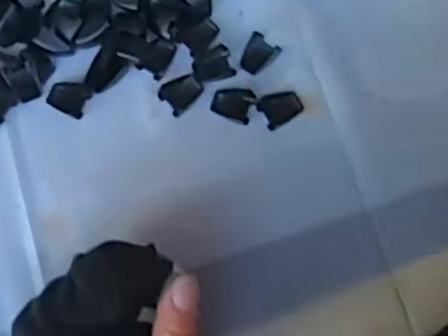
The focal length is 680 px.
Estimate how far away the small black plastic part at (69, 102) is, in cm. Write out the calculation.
Endpoints: (52, 87), (85, 104)
Real size ≈ 2.1 cm
Size in pixels = sqrt((85 - 52)^2 + (104 - 87)^2) = 37 px
Distance = focal length * real size / size in pixels = 680 * 2.1 / 37 = 38.6 cm
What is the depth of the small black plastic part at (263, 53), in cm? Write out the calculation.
Endpoints: (264, 35), (240, 67)
Real size ≈ 2.3 cm
Size in pixels = sqrt((264 - 240)^2 + (67 - 35)^2) = 40 px
Distance = focal length * real size / size in pixels = 680 * 2.3 / 40 = 39.1 cm
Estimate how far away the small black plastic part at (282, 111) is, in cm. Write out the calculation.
Endpoints: (264, 116), (298, 95)
Real size ≈ 2.3 cm
Size in pixels = sqrt((298 - 264)^2 + (116 - 95)^2) = 40 px
Distance = focal length * real size / size in pixels = 680 * 2.3 / 40 = 39.1 cm
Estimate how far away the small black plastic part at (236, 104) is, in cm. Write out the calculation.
Endpoints: (213, 95), (251, 108)
Real size ≈ 2.3 cm
Size in pixels = sqrt((251 - 213)^2 + (108 - 95)^2) = 40 px
Distance = focal length * real size / size in pixels = 680 * 2.3 / 40 = 39.1 cm
